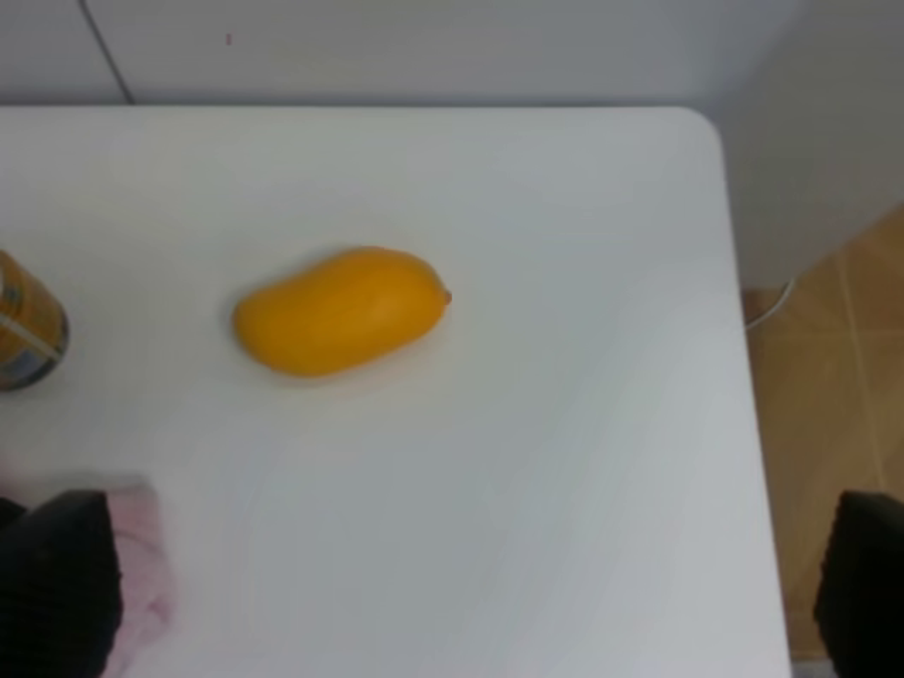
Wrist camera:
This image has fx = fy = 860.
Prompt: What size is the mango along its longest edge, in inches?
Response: 5

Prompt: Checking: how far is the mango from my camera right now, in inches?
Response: 19

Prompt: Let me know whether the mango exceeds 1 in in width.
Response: Yes

